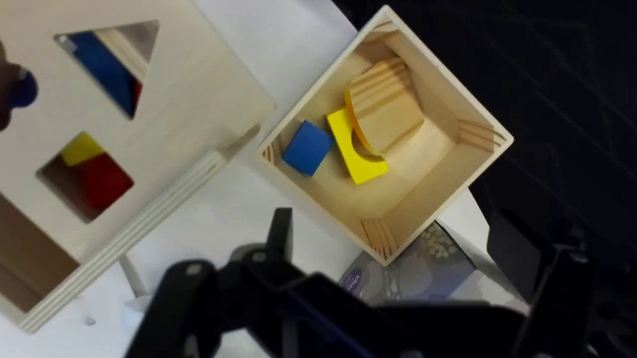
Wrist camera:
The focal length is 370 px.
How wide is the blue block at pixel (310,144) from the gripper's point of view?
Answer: I'd say 2.9 cm.
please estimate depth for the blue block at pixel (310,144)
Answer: Roughly 29.1 cm.
